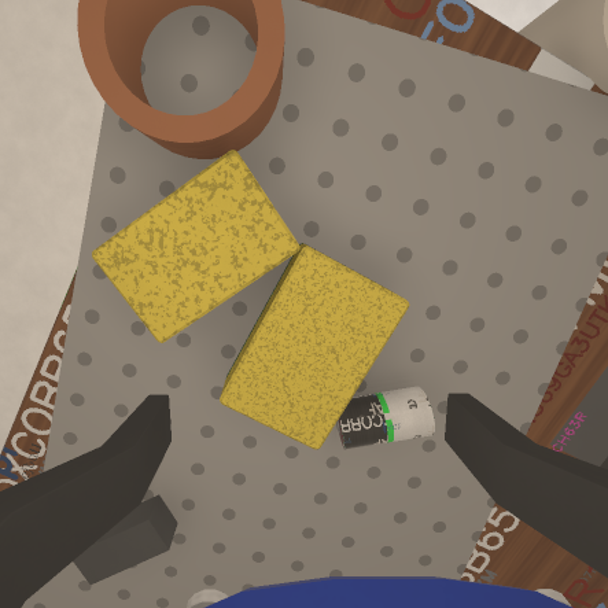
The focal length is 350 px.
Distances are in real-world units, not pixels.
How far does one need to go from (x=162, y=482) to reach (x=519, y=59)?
1.266ft

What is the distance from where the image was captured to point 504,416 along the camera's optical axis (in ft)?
0.926

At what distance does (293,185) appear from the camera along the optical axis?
229 millimetres

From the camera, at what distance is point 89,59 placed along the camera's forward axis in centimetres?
15.9

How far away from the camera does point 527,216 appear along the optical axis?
24.8 cm

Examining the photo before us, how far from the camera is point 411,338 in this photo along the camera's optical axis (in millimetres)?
261

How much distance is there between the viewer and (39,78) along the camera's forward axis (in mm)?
715

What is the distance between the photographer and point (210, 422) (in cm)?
26.3

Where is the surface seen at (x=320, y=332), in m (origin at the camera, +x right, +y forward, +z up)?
(0.009, 0.215, -0.017)

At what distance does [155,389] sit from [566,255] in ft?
1.005

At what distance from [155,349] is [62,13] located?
912 mm

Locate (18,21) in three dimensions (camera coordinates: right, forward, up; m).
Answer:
(-0.632, 0.686, 0.625)

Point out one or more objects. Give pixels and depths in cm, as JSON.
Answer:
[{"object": "battery", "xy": [386, 417], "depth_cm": 23.9}, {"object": "sponge", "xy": [312, 347], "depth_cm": 21.7}, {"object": "block", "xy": [129, 541], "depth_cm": 25.3}]

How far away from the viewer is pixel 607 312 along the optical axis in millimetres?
270
